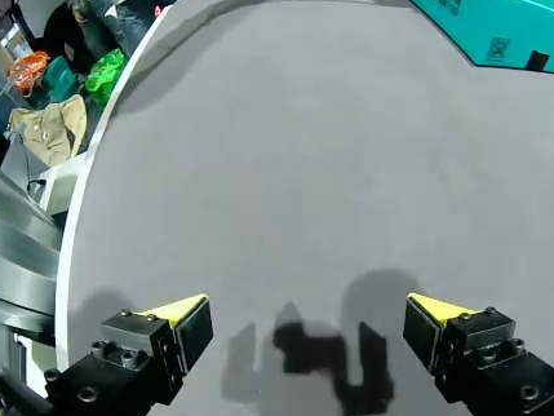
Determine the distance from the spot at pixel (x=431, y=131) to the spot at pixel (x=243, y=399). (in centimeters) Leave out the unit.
33.0

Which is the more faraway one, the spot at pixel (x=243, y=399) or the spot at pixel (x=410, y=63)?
spot at pixel (x=410, y=63)

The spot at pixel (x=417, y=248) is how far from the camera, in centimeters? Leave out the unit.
21.4

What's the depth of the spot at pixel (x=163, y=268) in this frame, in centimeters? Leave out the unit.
25.6

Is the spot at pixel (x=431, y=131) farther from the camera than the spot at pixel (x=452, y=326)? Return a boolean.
true

